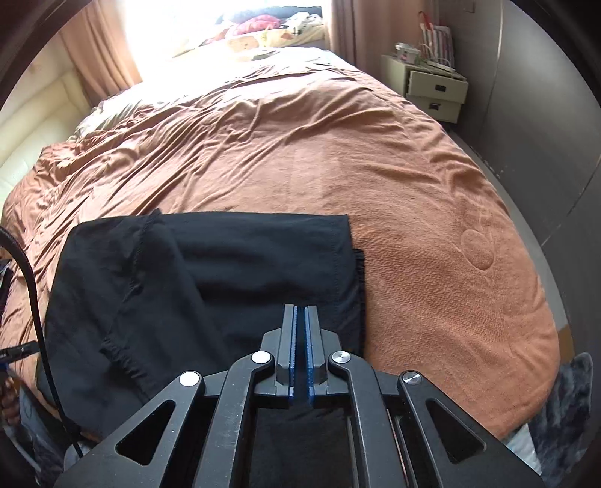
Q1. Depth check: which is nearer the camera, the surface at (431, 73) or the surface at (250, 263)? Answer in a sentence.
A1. The surface at (250, 263) sits closer.

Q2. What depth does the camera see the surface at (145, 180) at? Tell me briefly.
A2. Roughly 0.378m.

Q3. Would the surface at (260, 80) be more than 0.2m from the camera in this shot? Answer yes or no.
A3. Yes

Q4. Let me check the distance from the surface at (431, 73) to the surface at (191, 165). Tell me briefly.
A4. About 1.282m apart.

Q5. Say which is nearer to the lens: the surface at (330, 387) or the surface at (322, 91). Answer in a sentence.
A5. The surface at (330, 387) is nearer.

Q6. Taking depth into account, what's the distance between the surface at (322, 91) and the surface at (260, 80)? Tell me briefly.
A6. Close to 0.293m.

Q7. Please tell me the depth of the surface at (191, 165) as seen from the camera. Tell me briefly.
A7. 0.363m from the camera.

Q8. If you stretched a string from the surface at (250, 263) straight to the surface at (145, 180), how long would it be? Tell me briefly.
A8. Straight line: 0.351m.

